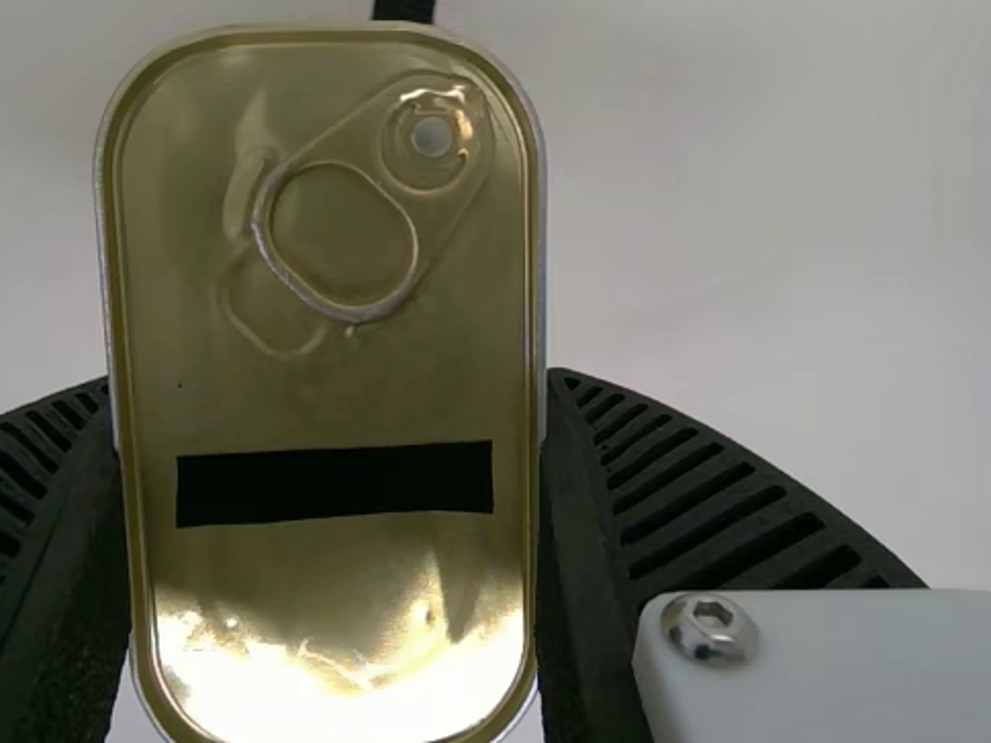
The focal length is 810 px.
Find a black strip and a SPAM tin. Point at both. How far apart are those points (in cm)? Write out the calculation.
Black strip: at (334, 484), depth ~ 10.4 cm
SPAM tin: at (334, 380), depth ~ 10.3 cm
Gap across the image ~ 1.4 cm
Depth gap = 10.4 - 10.3 = 0.1 cm
Total distance = sqrt(gap across the image**2 + depth gap**2) = sqrt(1.4**2 + 0.1**2) = 1.4 cm
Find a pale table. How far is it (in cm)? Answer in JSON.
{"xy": [767, 156], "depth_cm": 25.2}
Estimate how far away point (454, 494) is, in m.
0.105
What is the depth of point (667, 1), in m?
0.246
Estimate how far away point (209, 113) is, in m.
0.100
